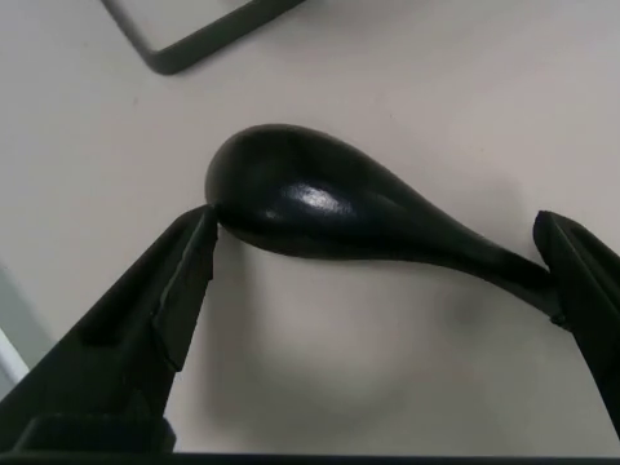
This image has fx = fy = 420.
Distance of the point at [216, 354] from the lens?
14.5 cm
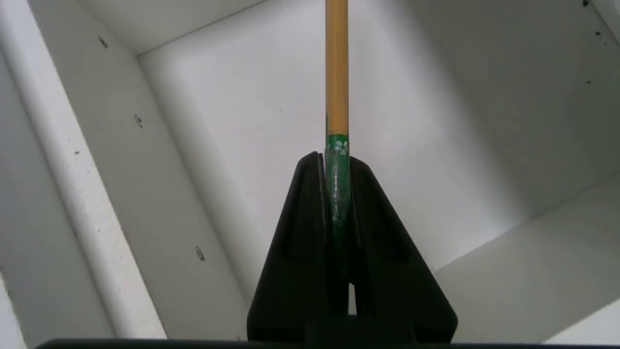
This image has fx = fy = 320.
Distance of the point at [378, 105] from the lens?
28.6 cm
